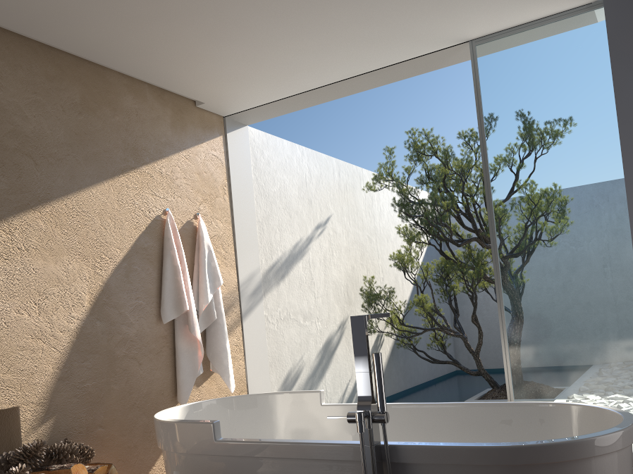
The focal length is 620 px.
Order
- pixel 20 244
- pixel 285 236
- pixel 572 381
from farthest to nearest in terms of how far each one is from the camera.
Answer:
pixel 285 236 > pixel 572 381 > pixel 20 244

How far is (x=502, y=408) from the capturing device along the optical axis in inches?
107

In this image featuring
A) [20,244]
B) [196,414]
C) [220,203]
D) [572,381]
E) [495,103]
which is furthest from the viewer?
[220,203]

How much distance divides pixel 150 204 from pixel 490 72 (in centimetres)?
269

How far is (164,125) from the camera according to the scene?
16.6 ft

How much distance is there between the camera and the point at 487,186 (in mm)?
4522

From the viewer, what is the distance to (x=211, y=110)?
5.59m

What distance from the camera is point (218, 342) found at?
5021mm

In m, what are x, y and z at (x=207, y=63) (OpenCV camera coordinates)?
(-0.79, -1.25, 4.61)

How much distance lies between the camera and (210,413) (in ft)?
10.6

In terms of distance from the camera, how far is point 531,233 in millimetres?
4357

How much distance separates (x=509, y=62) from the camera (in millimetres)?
4521

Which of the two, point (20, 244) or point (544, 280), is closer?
point (20, 244)

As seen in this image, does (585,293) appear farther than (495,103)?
No

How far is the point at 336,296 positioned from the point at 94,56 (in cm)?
381

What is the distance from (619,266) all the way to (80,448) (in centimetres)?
358

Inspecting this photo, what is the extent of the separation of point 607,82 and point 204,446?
11.4 ft

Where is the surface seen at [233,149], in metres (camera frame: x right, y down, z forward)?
(-0.76, -0.80, 5.83)

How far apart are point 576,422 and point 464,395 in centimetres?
546

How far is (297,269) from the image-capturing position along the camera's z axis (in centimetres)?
649

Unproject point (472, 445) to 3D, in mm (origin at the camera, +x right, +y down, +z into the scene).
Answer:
(500, 667, 1951)

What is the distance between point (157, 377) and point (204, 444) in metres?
2.22

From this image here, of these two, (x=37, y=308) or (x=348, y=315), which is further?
(x=348, y=315)
